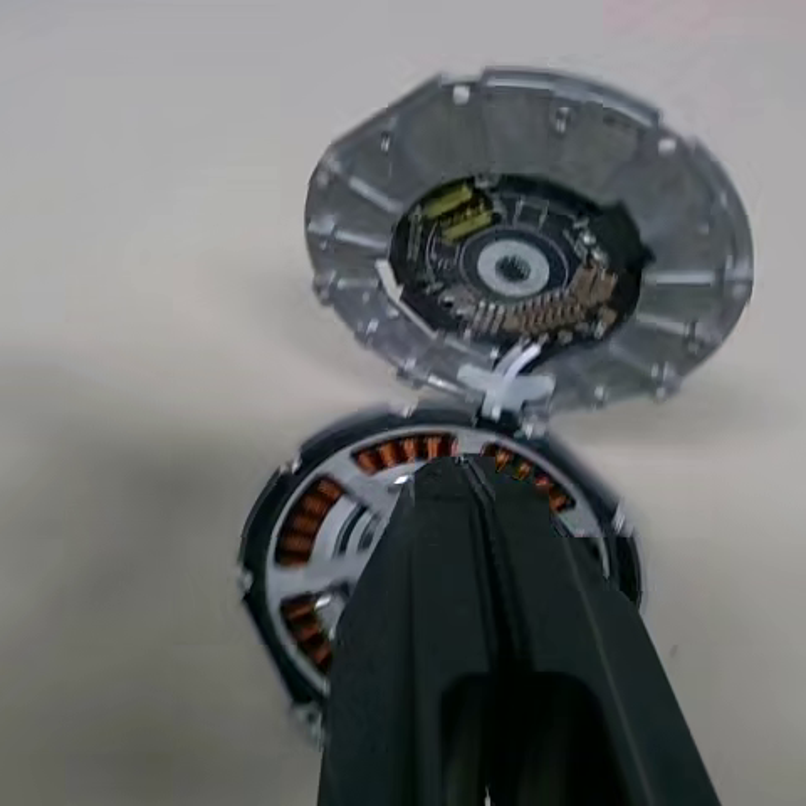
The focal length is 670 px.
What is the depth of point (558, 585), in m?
0.066
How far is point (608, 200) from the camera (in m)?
0.129
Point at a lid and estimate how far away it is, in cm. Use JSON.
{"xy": [534, 247], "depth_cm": 14.4}
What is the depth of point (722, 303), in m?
0.143
